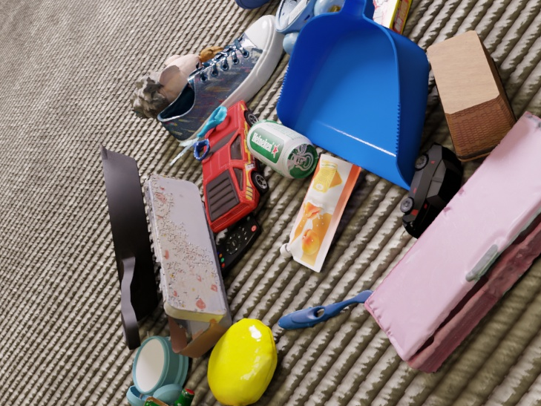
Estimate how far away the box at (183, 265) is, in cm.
83.1
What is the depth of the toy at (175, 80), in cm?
104.5
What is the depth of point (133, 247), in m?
0.801
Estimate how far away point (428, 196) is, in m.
0.620
